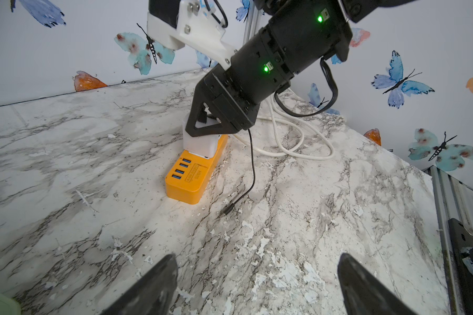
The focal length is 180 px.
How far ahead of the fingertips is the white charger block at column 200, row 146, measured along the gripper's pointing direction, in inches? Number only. 7.3
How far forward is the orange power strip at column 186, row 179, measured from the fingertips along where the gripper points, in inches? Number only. 5.7
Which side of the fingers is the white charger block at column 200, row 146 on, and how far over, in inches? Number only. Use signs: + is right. -3.2
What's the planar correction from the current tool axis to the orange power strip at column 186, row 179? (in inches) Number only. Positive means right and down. (-3.7, 1.8)
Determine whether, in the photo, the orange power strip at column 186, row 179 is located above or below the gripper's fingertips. above
